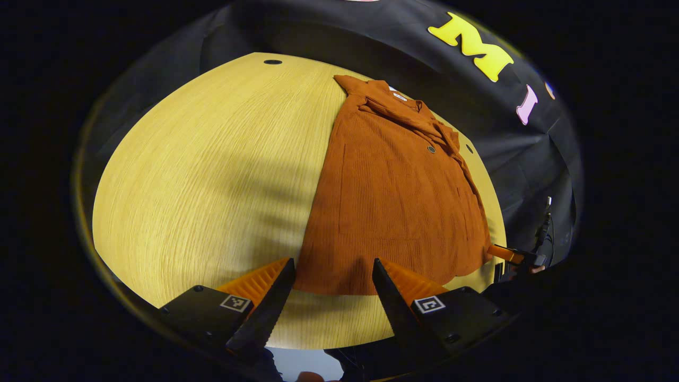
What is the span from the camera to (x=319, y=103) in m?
0.251

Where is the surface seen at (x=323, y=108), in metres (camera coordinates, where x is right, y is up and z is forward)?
(-0.023, 0.161, 0.247)

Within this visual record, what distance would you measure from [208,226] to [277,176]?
0.285 feet

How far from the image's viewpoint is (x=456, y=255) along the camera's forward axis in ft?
0.676

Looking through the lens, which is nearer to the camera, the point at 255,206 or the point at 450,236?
the point at 255,206

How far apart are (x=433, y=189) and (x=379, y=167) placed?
0.370 ft

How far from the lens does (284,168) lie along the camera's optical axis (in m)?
0.169

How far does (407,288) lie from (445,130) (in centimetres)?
48.3

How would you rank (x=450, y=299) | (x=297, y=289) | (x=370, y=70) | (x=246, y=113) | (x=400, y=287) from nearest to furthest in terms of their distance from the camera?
(x=450, y=299) < (x=400, y=287) < (x=297, y=289) < (x=246, y=113) < (x=370, y=70)

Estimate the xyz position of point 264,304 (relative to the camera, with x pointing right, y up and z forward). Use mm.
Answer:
(-41, -70, 70)

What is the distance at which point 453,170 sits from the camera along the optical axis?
0.321m

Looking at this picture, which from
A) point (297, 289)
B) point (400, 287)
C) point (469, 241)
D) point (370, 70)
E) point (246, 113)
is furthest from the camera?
point (370, 70)

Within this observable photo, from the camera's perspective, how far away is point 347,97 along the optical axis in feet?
0.988

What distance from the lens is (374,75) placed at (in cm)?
42.7

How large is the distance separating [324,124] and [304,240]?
18.4cm

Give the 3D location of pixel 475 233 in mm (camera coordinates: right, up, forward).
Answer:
(282, -91, 253)

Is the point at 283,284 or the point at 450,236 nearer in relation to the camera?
the point at 283,284

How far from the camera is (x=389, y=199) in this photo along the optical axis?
0.203 meters

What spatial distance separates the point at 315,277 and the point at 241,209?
9.5 cm

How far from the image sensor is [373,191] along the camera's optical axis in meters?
0.199

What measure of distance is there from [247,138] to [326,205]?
12.6 centimetres

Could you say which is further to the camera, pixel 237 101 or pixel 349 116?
pixel 349 116

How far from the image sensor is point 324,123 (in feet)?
0.751
